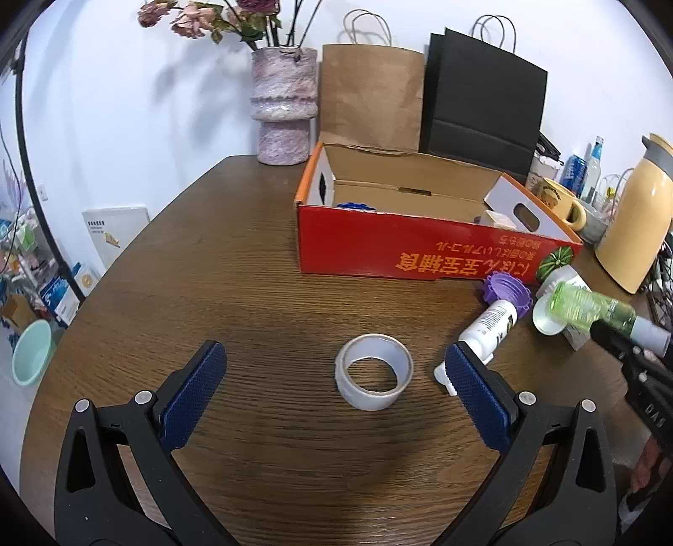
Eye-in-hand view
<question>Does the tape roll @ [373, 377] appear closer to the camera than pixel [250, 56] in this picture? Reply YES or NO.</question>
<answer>YES</answer>
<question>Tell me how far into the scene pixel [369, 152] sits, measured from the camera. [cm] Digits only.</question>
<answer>37.2</answer>
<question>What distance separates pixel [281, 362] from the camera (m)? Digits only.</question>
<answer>0.167</answer>
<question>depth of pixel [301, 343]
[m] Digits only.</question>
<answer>0.180</answer>
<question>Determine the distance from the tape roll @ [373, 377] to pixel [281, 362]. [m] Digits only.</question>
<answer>0.064</answer>
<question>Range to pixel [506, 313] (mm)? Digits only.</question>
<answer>172</answer>
